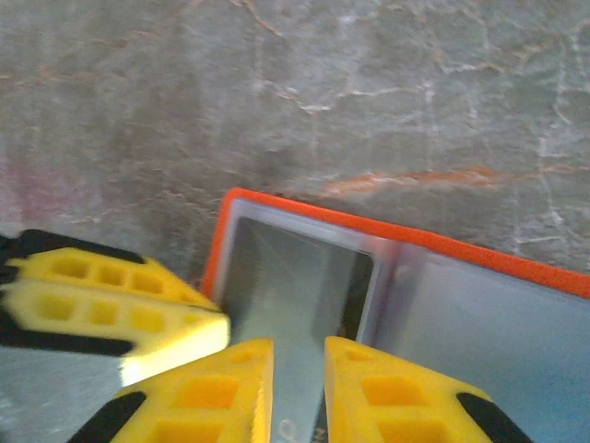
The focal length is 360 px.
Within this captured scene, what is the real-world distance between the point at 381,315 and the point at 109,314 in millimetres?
80

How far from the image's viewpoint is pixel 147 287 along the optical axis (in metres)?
0.127

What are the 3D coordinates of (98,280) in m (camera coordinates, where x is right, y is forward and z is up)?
(-0.065, 0.116, -0.020)

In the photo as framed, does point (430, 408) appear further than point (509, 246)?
No

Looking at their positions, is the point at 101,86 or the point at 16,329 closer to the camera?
the point at 16,329

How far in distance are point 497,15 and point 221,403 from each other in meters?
0.123

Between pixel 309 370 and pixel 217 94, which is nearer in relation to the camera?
pixel 309 370

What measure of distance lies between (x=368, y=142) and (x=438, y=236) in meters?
0.038

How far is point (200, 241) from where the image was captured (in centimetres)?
15.0

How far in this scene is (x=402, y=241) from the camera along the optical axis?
10.7 cm

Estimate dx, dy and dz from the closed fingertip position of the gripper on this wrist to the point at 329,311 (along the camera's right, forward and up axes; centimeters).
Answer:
(0.9, 1.8, 0.6)

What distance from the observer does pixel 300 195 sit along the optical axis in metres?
0.129

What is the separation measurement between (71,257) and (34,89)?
150 millimetres

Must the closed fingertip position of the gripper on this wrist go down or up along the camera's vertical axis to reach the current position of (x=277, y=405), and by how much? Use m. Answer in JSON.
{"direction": "down", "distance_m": 0.028}

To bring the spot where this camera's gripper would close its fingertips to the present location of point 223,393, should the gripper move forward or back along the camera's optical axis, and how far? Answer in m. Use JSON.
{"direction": "back", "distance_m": 0.022}

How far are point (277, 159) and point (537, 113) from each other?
0.082m

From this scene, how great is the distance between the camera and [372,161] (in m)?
0.118

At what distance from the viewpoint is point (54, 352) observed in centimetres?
8.4

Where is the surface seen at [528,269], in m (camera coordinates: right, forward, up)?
(0.061, 0.095, -0.013)

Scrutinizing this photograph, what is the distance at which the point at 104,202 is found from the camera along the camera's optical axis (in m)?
0.178

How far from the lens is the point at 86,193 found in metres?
0.184

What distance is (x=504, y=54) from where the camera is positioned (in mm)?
101

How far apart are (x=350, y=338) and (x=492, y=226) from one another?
5.2 cm

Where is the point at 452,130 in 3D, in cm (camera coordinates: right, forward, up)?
(4.6, 10.7, 2.6)

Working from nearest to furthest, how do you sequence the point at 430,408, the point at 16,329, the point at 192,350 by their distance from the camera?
the point at 430,408 → the point at 16,329 → the point at 192,350

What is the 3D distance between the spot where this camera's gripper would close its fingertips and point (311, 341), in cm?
2.2

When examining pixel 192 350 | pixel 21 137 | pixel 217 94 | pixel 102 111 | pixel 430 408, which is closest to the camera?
pixel 430 408
